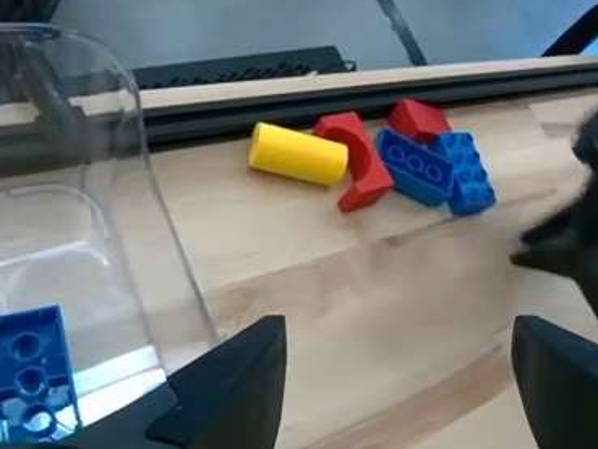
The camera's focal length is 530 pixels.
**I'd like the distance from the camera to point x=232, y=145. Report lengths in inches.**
14.1 in.

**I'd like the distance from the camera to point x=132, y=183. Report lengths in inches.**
12.7 in.

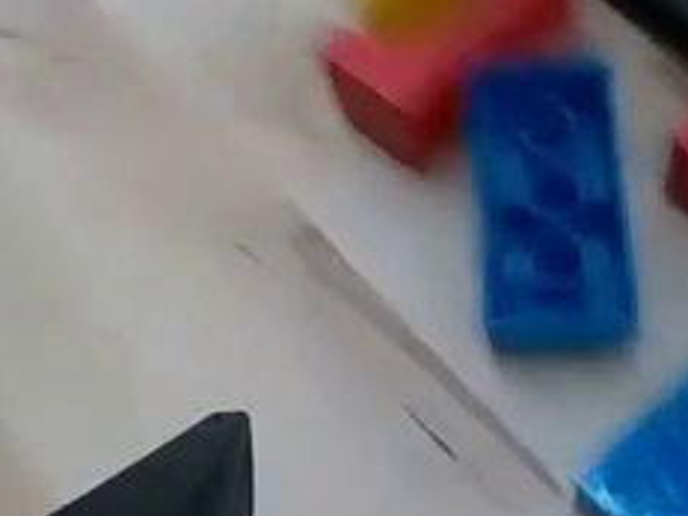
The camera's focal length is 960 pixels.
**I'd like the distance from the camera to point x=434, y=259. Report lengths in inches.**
9.1 in.

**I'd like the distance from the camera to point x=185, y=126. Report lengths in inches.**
10.4 in.

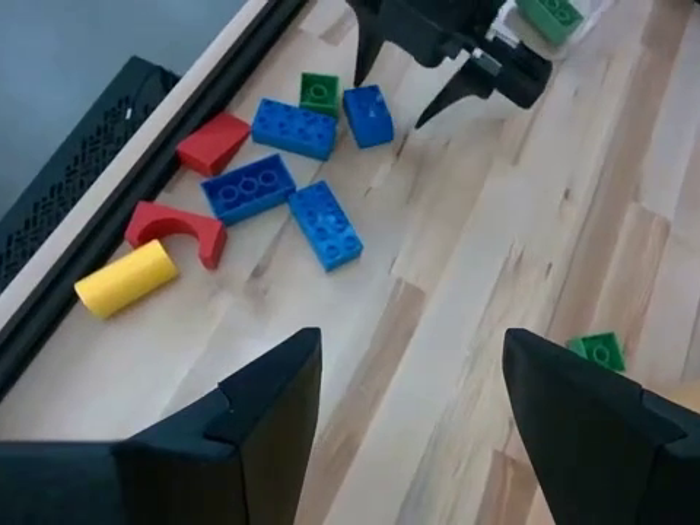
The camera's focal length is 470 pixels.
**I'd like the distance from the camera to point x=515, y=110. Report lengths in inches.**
17.4 in.

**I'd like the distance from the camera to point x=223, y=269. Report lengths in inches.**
14.2 in.

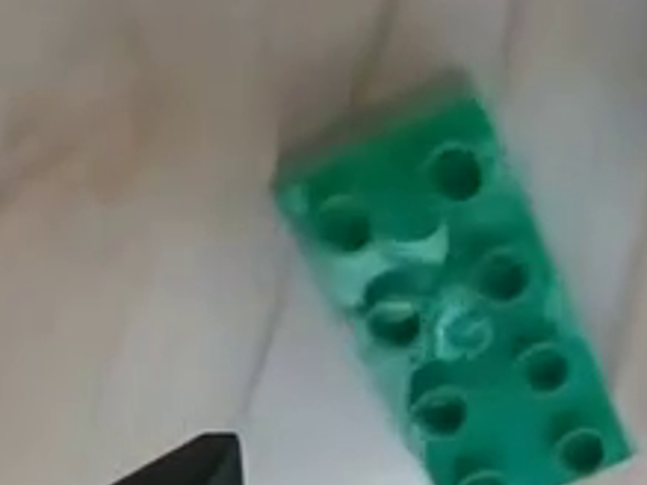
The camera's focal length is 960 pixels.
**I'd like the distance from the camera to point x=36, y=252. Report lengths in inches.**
6.1 in.

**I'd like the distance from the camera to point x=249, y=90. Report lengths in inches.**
5.7 in.

